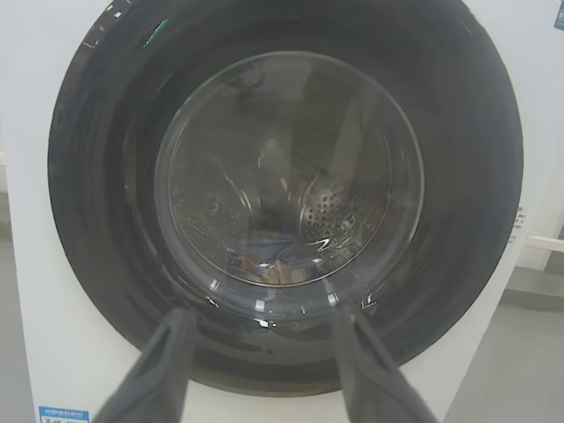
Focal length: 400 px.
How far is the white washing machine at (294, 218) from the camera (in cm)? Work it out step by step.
Physical size: about 58.3 cm
Edge pixels: (11, 218), (531, 218)
Size in the image = 531 - 11 = 520 px
Depth = focal length * physical size / size in the image = 400 * 58.3 / 520 = 44.8 cm
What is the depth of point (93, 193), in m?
0.391
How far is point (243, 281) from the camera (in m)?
0.477
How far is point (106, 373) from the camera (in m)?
0.503
